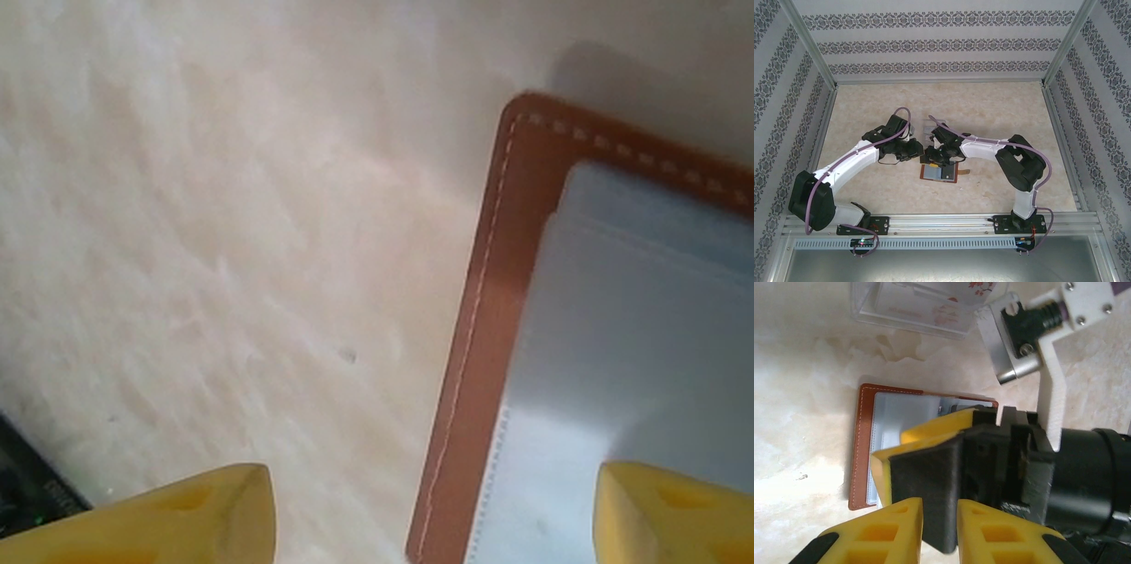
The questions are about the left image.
Measured along the approach axis, the fingertips are short of the card holder at (479, 326) by 3.1 cm.
In the end effector frame, the vertical misalignment between the approach axis and the card holder at (479, 326) is 0.6 cm up.
The sideways correction needed to align the end effector with the card holder at (479, 326) is 0.7 cm to the right.
